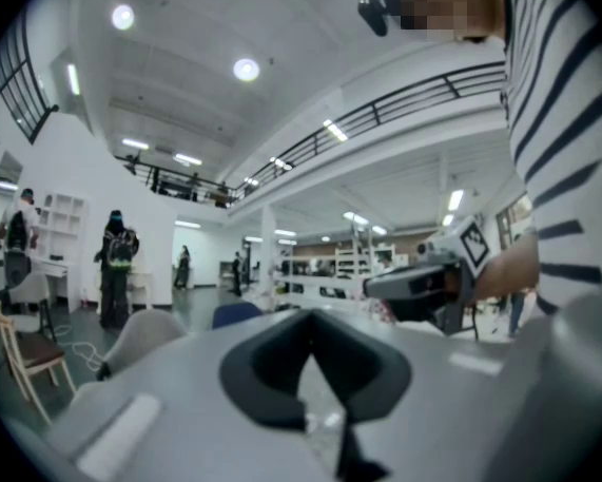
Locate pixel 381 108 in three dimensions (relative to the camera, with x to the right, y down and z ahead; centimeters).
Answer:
(126.2, -210.3, 186.6)

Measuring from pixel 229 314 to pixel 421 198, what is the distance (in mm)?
4388

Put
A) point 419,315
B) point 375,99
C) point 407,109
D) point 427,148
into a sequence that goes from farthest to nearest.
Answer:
point 375,99 > point 407,109 > point 427,148 > point 419,315

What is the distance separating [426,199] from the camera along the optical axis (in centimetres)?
325.4

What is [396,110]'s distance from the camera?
1.70 m

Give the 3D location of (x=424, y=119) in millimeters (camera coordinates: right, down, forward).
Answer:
(1442, -1410, 1260)

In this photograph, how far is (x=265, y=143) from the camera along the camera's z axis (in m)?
4.90

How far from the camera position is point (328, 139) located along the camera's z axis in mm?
2736

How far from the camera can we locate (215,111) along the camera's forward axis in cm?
382.8

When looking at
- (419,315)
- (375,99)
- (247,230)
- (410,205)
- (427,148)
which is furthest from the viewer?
(247,230)

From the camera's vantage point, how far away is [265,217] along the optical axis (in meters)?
3.48

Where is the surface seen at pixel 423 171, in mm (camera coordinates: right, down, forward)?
(2172, -1219, 2230)

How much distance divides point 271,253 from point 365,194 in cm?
248.5

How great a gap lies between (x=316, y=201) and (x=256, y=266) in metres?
3.25

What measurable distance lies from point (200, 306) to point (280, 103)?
5.61m

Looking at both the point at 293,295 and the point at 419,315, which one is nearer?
the point at 419,315

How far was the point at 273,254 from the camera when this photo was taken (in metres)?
3.34

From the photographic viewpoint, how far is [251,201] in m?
4.06

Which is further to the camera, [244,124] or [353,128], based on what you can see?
[244,124]

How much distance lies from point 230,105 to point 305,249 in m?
6.53

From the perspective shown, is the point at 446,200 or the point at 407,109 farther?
the point at 446,200

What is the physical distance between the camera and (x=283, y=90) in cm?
343.0

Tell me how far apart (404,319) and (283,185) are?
319.8cm
